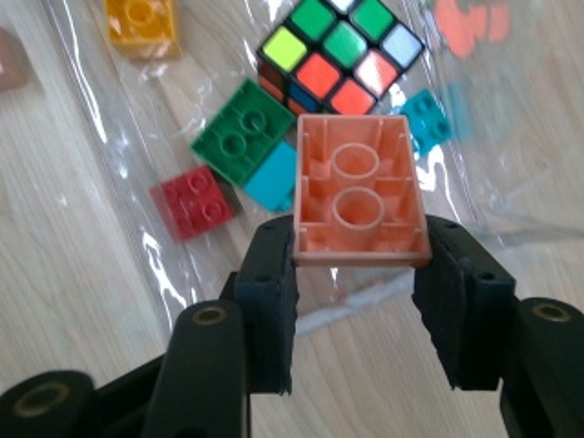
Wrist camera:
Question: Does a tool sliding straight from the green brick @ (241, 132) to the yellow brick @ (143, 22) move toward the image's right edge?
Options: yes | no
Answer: no

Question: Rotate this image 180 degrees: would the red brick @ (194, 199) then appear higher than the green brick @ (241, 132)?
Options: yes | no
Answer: yes

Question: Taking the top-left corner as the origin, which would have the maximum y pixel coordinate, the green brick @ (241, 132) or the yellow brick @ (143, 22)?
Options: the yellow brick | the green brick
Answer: the green brick

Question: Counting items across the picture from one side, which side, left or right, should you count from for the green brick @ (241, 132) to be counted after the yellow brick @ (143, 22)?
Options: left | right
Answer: left

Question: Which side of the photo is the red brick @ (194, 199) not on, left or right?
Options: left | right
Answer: right

